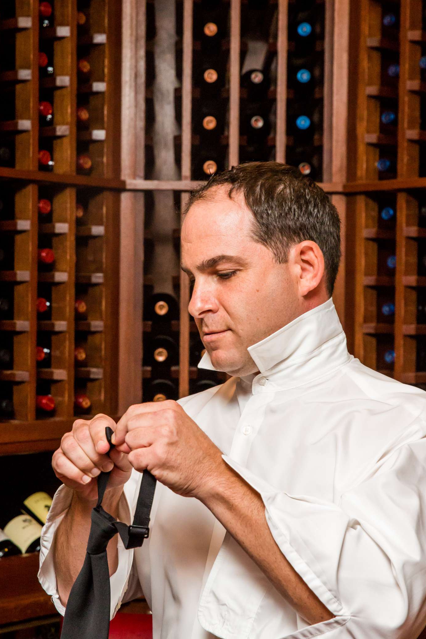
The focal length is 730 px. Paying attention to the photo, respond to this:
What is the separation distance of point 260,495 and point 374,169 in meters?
1.75

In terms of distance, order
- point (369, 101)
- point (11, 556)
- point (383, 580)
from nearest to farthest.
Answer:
point (383, 580), point (11, 556), point (369, 101)

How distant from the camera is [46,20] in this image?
2459 mm

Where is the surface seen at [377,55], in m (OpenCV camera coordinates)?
(0.57, -0.91, 2.56)

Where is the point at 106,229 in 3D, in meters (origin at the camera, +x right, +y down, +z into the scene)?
(-0.36, -0.31, 2.51)

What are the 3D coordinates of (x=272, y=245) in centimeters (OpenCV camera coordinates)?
(11, -13, 133)

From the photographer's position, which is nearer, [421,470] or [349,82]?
[421,470]

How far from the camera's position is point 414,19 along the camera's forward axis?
245cm

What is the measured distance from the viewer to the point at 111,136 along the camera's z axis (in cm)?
254

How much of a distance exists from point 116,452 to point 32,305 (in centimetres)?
128

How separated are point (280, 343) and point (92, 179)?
4.43 ft

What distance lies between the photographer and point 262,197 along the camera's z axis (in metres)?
1.33

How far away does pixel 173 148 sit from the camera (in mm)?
2749

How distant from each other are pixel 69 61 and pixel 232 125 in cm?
58

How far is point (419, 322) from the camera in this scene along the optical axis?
257 centimetres

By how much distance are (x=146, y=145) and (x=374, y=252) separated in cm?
89

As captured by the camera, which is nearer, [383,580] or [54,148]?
[383,580]

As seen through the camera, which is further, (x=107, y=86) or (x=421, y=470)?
(x=107, y=86)

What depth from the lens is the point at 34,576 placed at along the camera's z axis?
2.18 metres

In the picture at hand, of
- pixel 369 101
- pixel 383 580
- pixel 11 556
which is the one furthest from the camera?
pixel 369 101

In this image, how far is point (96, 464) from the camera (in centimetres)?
114

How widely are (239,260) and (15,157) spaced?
1.34 m

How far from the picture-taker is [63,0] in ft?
8.01
